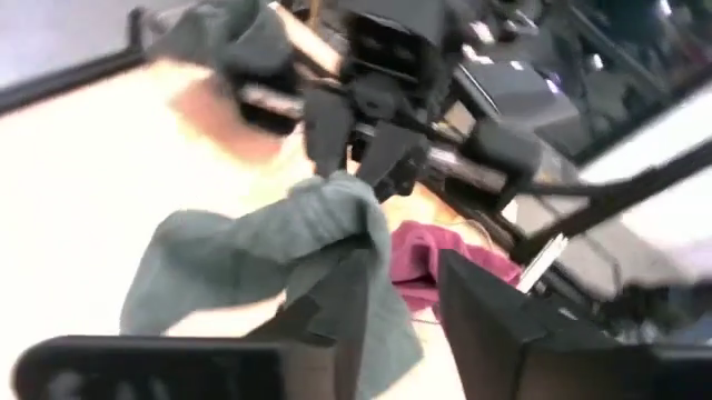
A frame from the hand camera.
What depth does the camera see the surface at (210, 103) at? It's roughly 57.2 cm from the lens.
Estimate depth: the surface at (664, 83). Roughly 279.6 cm.
I want to know how far the tabletop at pixel (90, 200) is from the camera. Looks like 41.0 cm.
Checking: how far is the surface at (683, 240) from my camera right now? Roughly 288.6 cm from the viewpoint.
